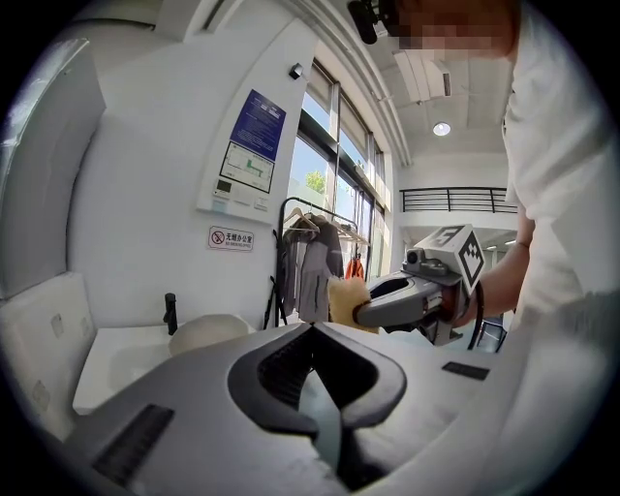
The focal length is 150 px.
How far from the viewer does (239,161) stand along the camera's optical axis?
676mm

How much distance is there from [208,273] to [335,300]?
0.734 metres

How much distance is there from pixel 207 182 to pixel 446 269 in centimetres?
85.7

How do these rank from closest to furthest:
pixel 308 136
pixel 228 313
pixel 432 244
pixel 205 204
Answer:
1. pixel 432 244
2. pixel 205 204
3. pixel 228 313
4. pixel 308 136

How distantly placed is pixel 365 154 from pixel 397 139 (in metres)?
1.397

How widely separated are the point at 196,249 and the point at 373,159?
13.246ft

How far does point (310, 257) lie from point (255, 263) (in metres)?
0.371

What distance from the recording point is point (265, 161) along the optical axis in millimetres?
793

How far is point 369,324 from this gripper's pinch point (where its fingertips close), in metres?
0.061

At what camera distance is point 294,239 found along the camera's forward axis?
1.099 m

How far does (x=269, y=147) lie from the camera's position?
80.0cm

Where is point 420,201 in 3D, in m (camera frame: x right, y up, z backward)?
(3.387, 1.466, -3.736)

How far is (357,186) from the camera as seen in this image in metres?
2.476

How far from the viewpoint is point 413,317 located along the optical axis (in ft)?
0.409

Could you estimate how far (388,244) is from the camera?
359.5 centimetres

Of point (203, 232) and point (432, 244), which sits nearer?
point (432, 244)

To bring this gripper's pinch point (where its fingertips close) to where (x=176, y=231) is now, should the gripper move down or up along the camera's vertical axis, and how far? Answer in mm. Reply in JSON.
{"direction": "up", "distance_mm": 139}

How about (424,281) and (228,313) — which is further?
(228,313)

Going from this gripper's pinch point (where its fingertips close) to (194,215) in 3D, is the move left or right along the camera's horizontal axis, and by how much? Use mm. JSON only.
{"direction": "left", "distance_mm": 561}

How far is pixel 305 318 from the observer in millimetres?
1003

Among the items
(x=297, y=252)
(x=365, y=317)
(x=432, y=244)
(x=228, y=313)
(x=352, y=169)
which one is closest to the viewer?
(x=365, y=317)

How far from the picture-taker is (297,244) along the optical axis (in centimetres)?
110.9

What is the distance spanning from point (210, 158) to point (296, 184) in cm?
104.4

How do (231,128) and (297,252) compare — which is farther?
(297,252)

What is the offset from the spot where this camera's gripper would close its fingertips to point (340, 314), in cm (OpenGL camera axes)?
(2.6, -1.8, -4.3)

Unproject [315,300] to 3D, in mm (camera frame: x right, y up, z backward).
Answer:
(35, -350, -967)

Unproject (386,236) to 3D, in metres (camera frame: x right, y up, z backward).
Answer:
(2.033, 0.346, -3.656)
